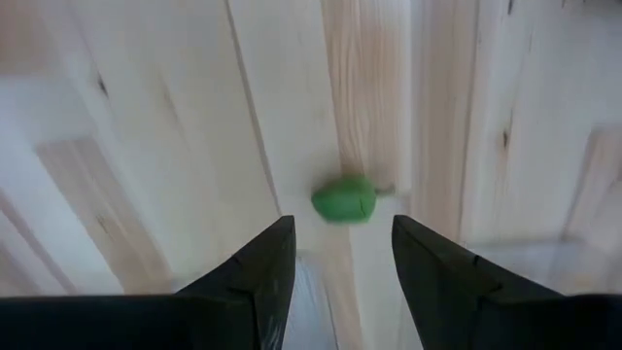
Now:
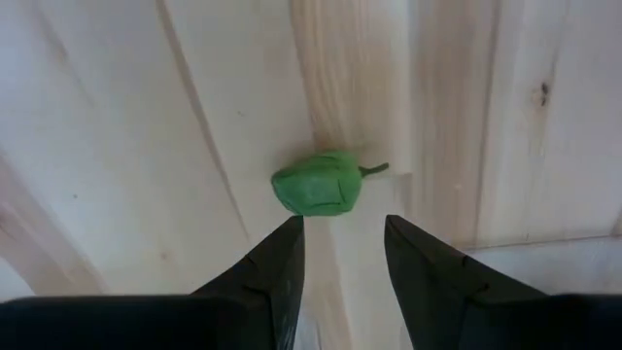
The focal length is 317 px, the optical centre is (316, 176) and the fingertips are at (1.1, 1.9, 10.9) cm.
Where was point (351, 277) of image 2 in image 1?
[363, 271]
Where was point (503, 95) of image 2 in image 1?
[477, 140]
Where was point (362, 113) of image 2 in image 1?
[377, 150]
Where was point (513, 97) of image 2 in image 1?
[484, 141]
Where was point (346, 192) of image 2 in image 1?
[366, 207]
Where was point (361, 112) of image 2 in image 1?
[376, 150]
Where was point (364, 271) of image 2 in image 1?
[375, 266]
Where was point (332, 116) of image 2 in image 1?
[356, 152]
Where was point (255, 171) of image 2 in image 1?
[297, 188]
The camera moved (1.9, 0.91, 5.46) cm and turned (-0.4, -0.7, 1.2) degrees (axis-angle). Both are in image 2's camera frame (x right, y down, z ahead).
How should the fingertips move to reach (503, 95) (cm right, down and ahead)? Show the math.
In image 1: (477, 140)
Lens distortion: small
Corrected for the turn = (477, 140) rotated by (0.4, 0.7, -1.2) degrees = (481, 134)
Shift in y = 134 − 95 = 39 px
Pixels from centre = 134 − 176 = -42 px
Depth = (focal length × move down − pixels from centre × move ahead) ÷ shift = (317 × 0.91 − (-42) × 5.46) ÷ 39 = (288.47 − (-229.32)) ÷ 39 = 517.79 ÷ 39 = 13.3 cm
Right of the camera = (x − centre x) × depth ÷ focal length = (503 − 316) × 13.3 ÷ 317 = 7.8 cm
Down from the camera = (y − centre y) × depth ÷ focal length = (95 − 176) × 13.3 ÷ 317 = -3.4 cm
Offset = (right, down, depth) − fingertips = (7.8, -3.4, 13.3) − (1.1, 1.9, 10.9) = (6.7, -5.3, 2.4) cm
If I closed now, would that point be between the fingertips? no
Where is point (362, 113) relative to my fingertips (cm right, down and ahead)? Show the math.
In image 1: (377, 150)
Lens distortion: small
Corrected for the turn = (377, 150) rotated by (0.4, 0.7, -1.2) degrees = (380, 146)
Shift in y = 146 − 113 = 33 px
Pixels from centre = 146 − 176 = -30 px
Depth = (focal length × move down − pixels from centre × move ahead) ÷ shift = (317 × 0.91 − (-30) × 5.46) ÷ 33 = (288.47 − (-163.8)) ÷ 33 = 452.27 ÷ 33 = 13.7 cm
Right of the camera = (x − centre x) × depth ÷ focal length = (362 − 316) × 13.7 ÷ 317 = 2.0 cm
Down from the camera = (y − centre y) × depth ÷ focal length = (113 − 176) × 13.7 ÷ 317 = -2.7 cm
Offset = (right, down, depth) − fingertips = (2.0, -2.7, 13.7) − (1.1, 1.9, 10.9) = (0.9, -4.6, 2.8) cm
If I closed now, would that point be between the fingertips? no
